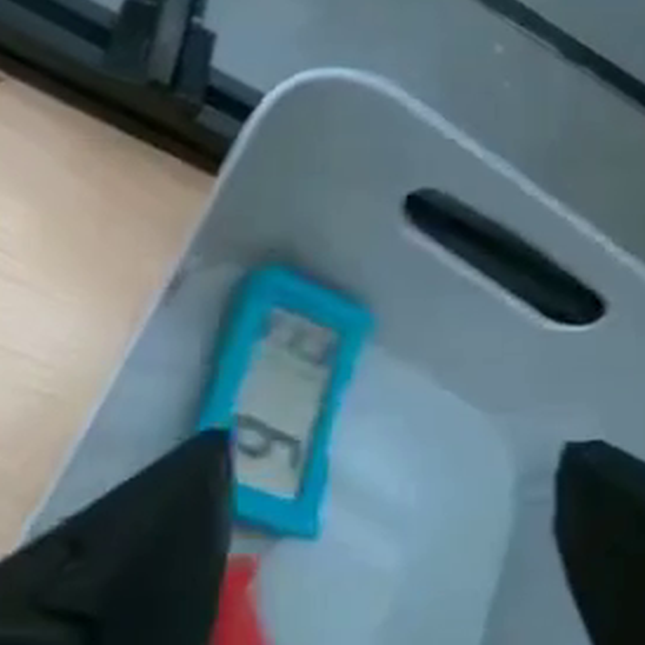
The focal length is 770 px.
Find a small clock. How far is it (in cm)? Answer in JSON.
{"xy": [293, 335], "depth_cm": 20.0}
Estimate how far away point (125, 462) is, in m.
0.18
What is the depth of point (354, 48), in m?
1.44
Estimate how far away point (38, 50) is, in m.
0.20
